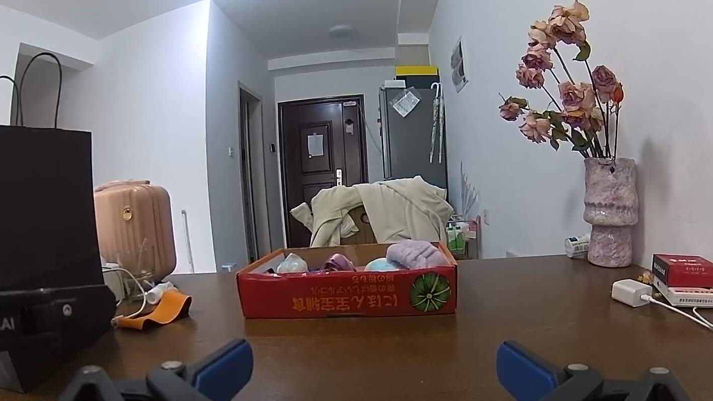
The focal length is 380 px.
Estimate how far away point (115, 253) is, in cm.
67.8
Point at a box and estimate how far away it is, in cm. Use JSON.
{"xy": [429, 290], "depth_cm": 52.2}
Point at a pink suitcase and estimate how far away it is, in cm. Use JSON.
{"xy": [132, 210], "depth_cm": 68.0}
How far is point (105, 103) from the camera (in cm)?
260.4
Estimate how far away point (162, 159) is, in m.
2.724
